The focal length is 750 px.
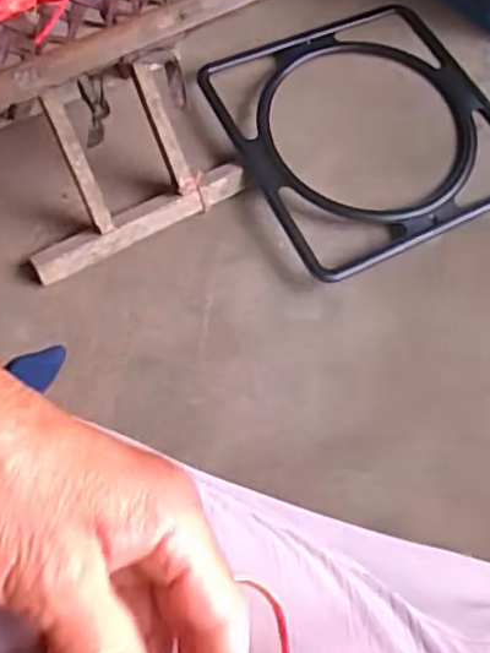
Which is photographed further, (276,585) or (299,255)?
(299,255)

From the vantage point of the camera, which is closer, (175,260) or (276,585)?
(276,585)

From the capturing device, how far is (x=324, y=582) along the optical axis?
1.258 ft

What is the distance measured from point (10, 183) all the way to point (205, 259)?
24.0 centimetres

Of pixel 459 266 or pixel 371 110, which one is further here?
pixel 371 110

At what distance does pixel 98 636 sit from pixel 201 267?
0.588 meters

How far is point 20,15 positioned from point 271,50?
1.392 ft

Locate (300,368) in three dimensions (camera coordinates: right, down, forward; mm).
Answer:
(58, 37, 798)

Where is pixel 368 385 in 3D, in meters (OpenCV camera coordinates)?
(0.126, 0.054, 0.790)

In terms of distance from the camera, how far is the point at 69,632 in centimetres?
26.9

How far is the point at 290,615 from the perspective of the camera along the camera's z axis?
1.192 feet

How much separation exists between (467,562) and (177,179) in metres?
0.495

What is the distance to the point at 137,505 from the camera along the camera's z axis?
275 millimetres

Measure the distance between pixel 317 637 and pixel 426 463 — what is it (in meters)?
0.429

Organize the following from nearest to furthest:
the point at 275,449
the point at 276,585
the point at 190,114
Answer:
the point at 276,585
the point at 275,449
the point at 190,114

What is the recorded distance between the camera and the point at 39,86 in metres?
0.542

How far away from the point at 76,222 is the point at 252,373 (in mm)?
263

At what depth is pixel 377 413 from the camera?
0.782 m

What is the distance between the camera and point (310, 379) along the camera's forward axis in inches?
31.28

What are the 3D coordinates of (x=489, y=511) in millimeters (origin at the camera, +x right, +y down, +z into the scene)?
(231, 166, 753)

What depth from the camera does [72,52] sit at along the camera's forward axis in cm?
54.3

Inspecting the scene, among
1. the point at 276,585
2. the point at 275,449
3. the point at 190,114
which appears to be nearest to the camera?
the point at 276,585

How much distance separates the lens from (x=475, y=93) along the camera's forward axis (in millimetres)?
917
